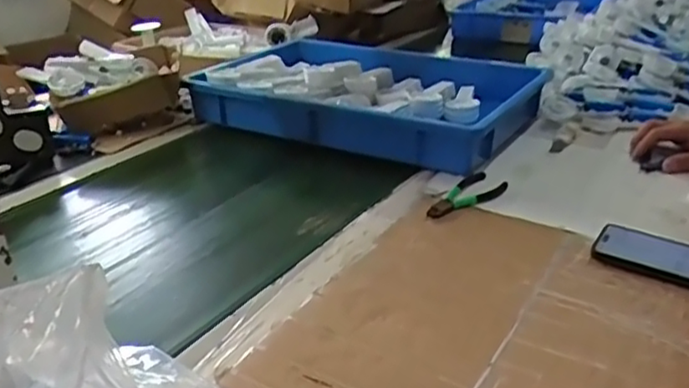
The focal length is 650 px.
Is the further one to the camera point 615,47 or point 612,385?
point 615,47

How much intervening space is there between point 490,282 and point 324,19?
3.122ft

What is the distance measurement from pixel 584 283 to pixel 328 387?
307 mm

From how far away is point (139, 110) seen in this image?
42.81 inches

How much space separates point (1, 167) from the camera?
92.0 cm

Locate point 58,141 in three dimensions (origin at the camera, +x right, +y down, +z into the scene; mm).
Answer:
(-451, -82, 1024)

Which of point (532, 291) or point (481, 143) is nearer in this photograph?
point (532, 291)

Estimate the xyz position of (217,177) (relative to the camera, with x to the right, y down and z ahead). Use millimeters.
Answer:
(-210, -27, 1079)

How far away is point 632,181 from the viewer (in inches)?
35.97

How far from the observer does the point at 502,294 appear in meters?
0.677

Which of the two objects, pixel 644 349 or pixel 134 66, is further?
pixel 134 66

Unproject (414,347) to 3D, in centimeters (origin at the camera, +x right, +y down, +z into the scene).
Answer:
(6.4, 14.1, 59.9)

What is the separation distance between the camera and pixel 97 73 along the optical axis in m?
1.137

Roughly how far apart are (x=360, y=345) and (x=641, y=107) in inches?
30.11

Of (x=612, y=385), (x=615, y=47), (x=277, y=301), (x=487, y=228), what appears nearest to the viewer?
(x=612, y=385)

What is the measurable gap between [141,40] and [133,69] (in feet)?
1.013

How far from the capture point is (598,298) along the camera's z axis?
0.659 meters

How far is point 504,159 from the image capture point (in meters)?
0.966

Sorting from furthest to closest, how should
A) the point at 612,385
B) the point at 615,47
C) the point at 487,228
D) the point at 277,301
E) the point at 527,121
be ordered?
the point at 615,47
the point at 527,121
the point at 487,228
the point at 277,301
the point at 612,385

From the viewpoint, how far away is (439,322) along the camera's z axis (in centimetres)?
64.0

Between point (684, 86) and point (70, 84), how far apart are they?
1104 mm

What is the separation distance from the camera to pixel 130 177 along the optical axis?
3.557 feet

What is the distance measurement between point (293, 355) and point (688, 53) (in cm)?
102.9
